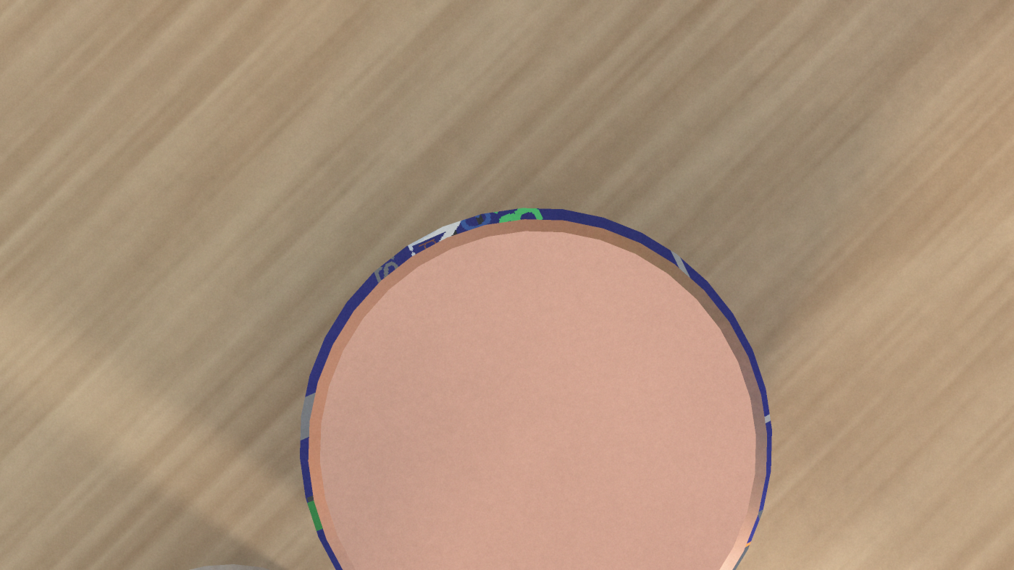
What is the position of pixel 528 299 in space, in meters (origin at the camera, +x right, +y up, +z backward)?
(0.003, -0.002, -0.321)

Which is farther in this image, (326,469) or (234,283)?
(234,283)

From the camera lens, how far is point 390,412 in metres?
0.320

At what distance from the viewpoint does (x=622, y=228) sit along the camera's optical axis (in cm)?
34.1

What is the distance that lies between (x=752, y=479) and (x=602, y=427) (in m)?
0.025

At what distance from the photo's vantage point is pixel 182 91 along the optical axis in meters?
0.433

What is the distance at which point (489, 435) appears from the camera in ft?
1.050

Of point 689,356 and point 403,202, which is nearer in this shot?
point 689,356

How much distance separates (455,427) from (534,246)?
0.102 feet

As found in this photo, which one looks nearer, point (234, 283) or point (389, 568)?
point (389, 568)

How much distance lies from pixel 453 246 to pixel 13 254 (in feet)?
0.477

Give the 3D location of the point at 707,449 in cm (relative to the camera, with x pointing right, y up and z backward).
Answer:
(3.1, -2.6, -32.0)

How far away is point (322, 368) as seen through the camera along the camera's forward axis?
33.9 cm

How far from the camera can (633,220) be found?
0.432m

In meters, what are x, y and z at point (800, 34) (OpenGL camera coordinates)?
(0.062, 0.053, -0.433)

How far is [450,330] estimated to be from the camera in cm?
32.1

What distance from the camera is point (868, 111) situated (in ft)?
1.420

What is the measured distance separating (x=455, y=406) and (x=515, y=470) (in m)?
0.014

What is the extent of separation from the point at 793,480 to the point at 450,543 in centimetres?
13.0

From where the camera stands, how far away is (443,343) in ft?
1.052

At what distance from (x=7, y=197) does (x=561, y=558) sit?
0.171 m
